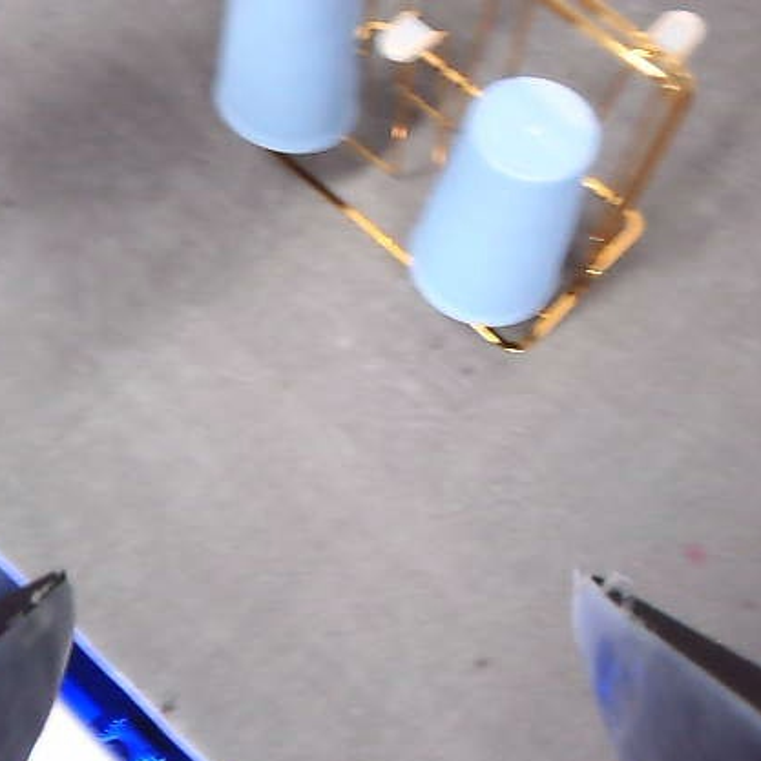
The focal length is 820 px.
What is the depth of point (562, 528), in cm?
45.3
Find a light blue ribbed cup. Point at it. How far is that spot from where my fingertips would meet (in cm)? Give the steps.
Where the fingertips would meet: pixel (347, 633), depth: about 12.3 cm
Light blue ribbed cup: pixel (499, 219), depth: about 37.4 cm
Forward = object depth - fingertip depth = 37.4 - 12.3 = 25.1 cm
Right of the fingertips: about 7.1 cm
Down from the fingertips: about -12.8 cm
Distance = sqrt(forward^2 + right^2 + down^2) = sqrt(25.1^2 + 7.1^2 + (-12.8)^2) = 29.1 cm
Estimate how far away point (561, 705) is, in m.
0.422
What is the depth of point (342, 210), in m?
0.513
